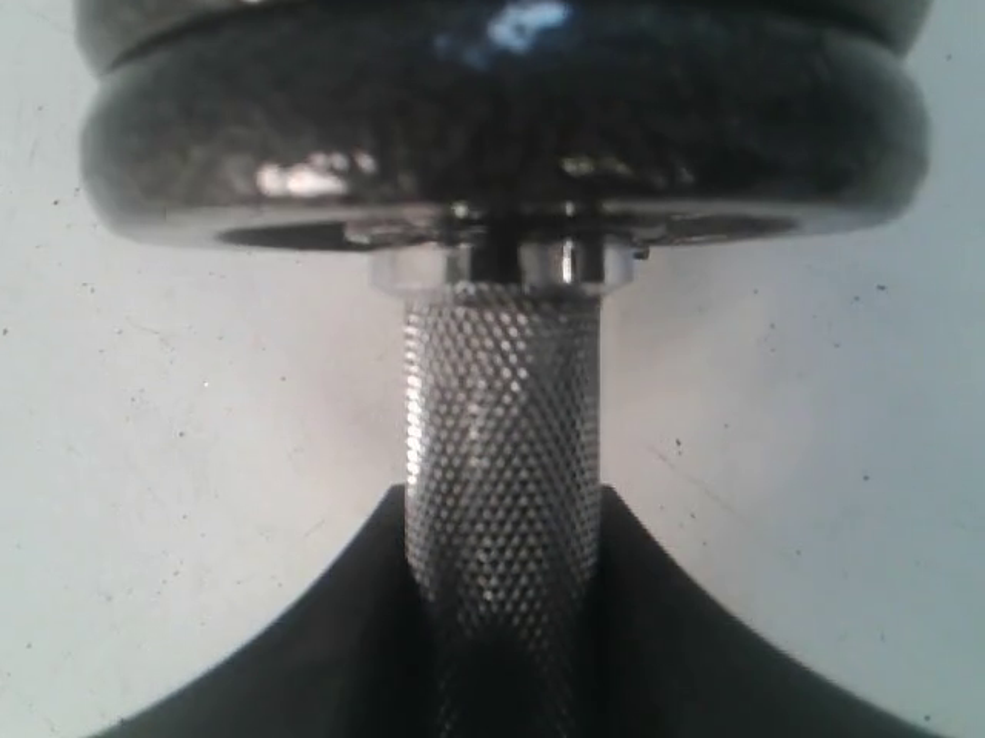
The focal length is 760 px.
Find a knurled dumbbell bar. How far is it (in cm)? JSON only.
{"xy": [500, 432], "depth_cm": 8.3}
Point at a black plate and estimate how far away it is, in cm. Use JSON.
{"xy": [500, 129], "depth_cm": 5.9}
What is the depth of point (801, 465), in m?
0.14
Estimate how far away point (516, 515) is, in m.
0.08
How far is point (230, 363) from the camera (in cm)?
15.9
